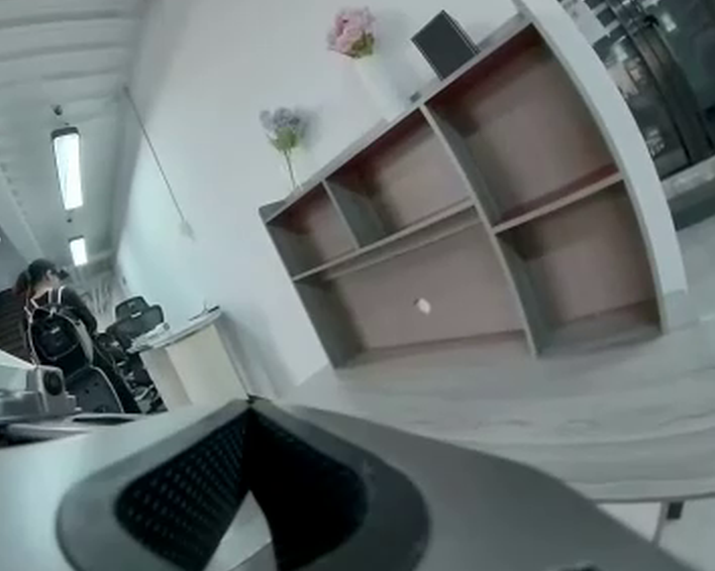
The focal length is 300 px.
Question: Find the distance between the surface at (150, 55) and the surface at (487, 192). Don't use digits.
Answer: One thousand nine hundred fifty-three millimetres

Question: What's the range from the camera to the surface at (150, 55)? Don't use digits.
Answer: One thousand two hundred sixteen millimetres

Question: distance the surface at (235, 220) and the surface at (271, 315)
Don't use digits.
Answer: Four hundred ninety-five millimetres

